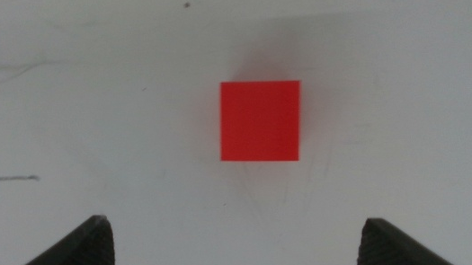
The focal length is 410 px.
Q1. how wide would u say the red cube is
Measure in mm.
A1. 49 millimetres.

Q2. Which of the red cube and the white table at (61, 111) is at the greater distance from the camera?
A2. The white table.

